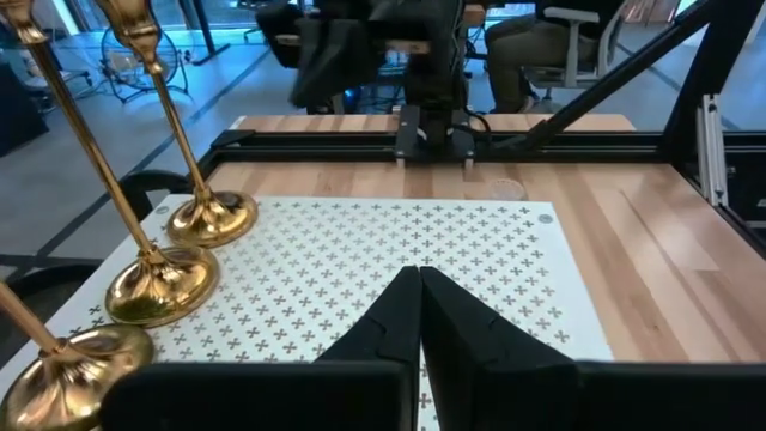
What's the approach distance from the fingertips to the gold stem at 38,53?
8.7 centimeters
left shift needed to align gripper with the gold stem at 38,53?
Yes
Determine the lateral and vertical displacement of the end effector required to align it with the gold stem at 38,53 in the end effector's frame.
Left 16.3 centimeters, up 6.6 centimeters
